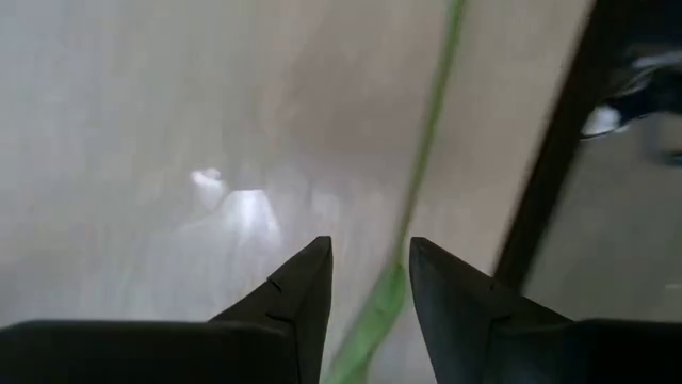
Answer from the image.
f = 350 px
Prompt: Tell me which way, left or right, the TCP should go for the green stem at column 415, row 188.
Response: Right

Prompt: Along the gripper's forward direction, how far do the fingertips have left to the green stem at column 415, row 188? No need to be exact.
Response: Roughly 7 cm

